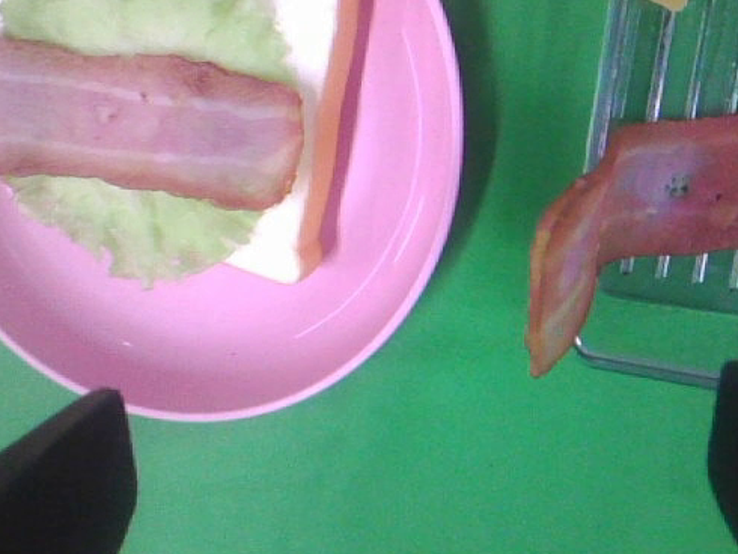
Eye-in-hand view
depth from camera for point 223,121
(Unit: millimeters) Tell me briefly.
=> Its depth is about 240mm.
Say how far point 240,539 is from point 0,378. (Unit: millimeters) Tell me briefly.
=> Looks like 123mm.
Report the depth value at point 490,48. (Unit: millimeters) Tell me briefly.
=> About 242mm from the camera.
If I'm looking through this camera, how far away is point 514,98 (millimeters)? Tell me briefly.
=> I'd say 244mm.
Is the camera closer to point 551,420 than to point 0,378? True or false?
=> True
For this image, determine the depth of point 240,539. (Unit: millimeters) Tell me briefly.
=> It's about 319mm away.
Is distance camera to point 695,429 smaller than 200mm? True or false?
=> False
